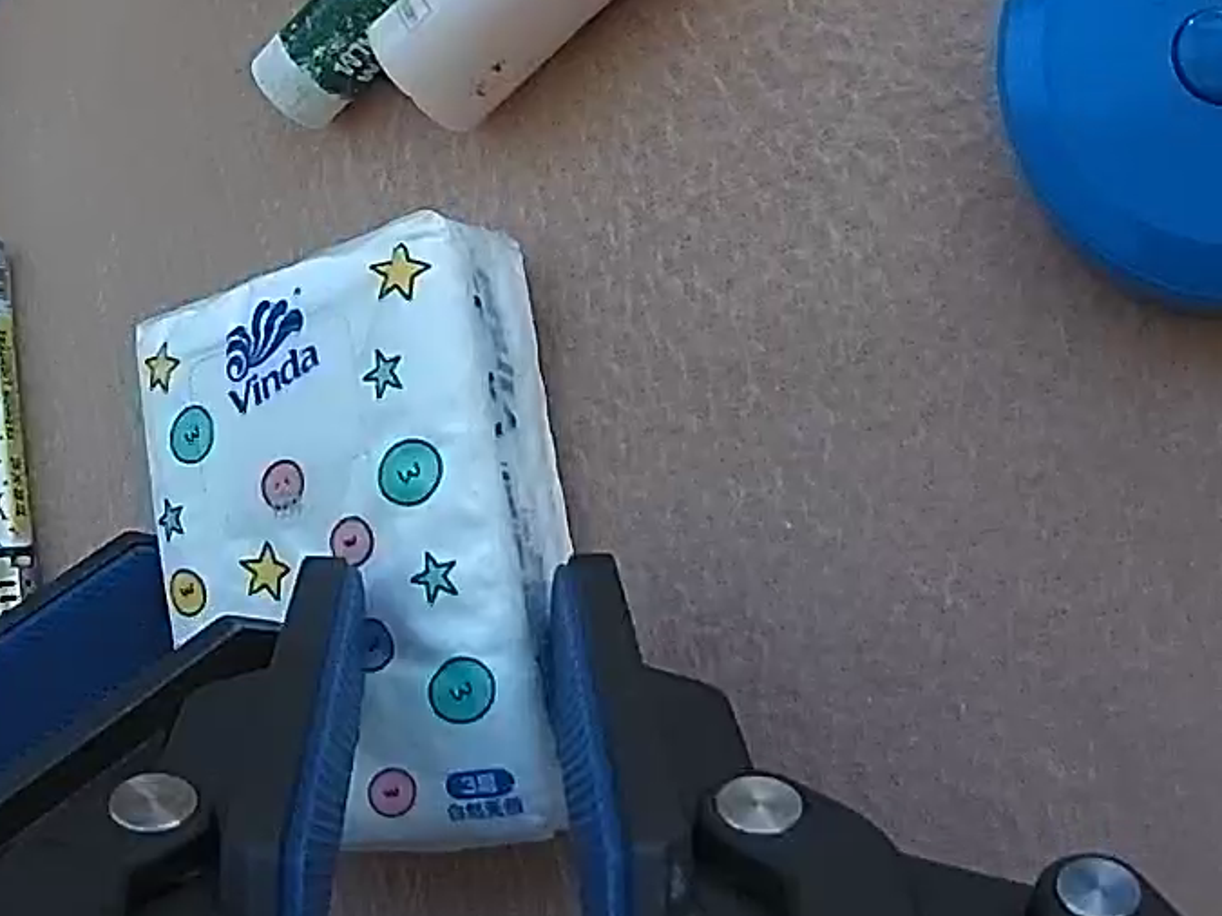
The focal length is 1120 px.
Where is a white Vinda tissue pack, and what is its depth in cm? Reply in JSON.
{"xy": [339, 424], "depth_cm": 12.9}
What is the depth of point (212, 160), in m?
0.192
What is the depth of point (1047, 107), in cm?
10.2
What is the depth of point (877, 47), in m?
0.127
